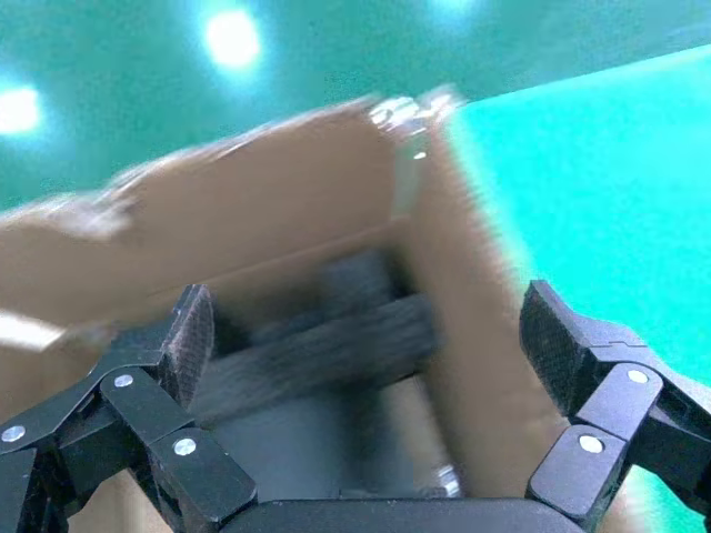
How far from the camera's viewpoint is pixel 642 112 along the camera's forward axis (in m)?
0.404

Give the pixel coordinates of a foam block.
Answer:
[318,351]

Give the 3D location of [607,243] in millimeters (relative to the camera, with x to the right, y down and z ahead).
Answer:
(196, -18, 384)

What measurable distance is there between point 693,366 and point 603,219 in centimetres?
12.5

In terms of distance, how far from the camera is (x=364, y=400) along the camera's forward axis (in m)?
0.334

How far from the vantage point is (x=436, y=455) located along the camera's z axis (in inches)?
14.08

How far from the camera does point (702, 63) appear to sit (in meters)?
0.410

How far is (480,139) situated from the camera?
405 millimetres

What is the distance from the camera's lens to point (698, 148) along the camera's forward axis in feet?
1.296

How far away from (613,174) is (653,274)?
0.277 feet

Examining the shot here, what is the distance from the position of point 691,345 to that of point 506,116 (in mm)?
225

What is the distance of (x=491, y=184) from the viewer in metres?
0.398

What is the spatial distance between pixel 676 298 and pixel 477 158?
0.603ft

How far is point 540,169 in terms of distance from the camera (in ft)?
1.308

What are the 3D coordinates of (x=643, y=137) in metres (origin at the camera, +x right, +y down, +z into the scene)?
(0.233, -0.105, 0.399)
